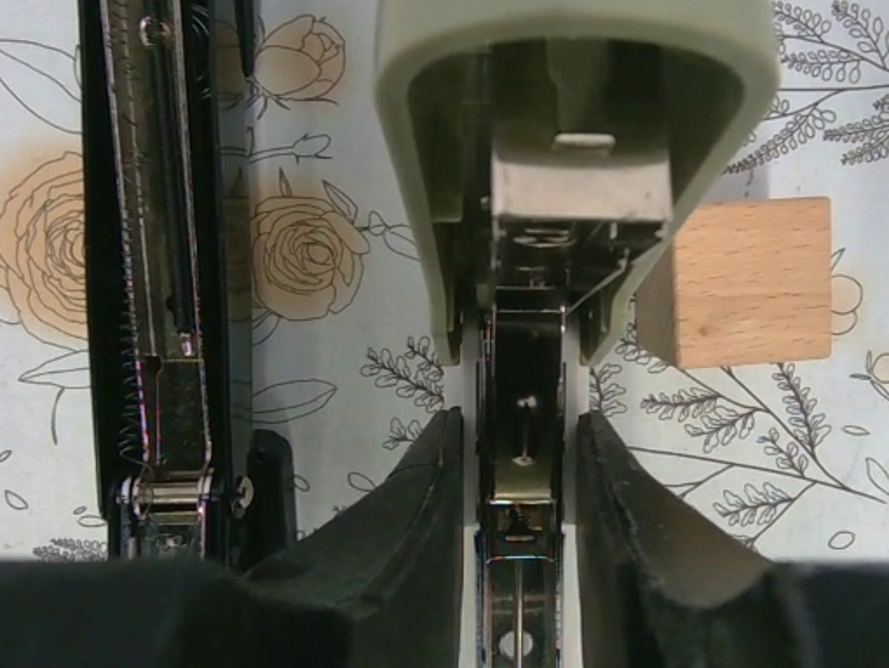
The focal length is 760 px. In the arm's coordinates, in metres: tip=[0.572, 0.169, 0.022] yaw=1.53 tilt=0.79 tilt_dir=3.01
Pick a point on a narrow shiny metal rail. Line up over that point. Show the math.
Narrow shiny metal rail: pixel (530, 414)
Spot straight below the gripper: (522, 427)
Error right in the image: about 0.000 m
Error up in the image: about 0.007 m
Image right, in the arm's axes = (cos(yaw), sin(yaw)) = (cos(1.53), sin(1.53)) = (0.041, 0.999)
Image up, in the arm's axes = (-sin(yaw), cos(yaw)) = (-0.999, 0.041)
Move = error right * image right + error up * image up = 0.000 * (0.041, 0.999) + 0.007 * (-0.999, 0.041) = (-0.007, 0.000) m
Goal = tip + move = (0.572, 0.169) + (-0.007, 0.000) = (0.565, 0.169) m
Length of the move = sqrt((-0.007)^2 + 0.000^2) = 0.007 m
Lined up already (within 0.02 m)? 0.007 < 0.02, so yes
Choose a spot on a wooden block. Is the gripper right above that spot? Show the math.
Wooden block: pixel (748, 279)
Spot straight below the gripper: (522, 427)
Error right in the image: about 0.040 m
Error up in the image: about 0.029 m
Image right, in the arm's axes = (cos(yaw), sin(yaw)) = (cos(1.53), sin(1.53)) = (0.041, 0.999)
Image up, in the arm's axes = (-sin(yaw), cos(yaw)) = (-0.999, 0.041)
Move = error right * image right + error up * image up = 0.040 * (0.041, 0.999) + 0.029 * (-0.999, 0.041) = (-0.027, 0.041) m
Goal = tip + move = (0.572, 0.169) + (-0.027, 0.041) = (0.545, 0.210) m
Length of the move = sqrt((-0.027)^2 + 0.041^2) = 0.049 m
Lined up (within 0.02 m)? 0.049 >= 0.02, so no
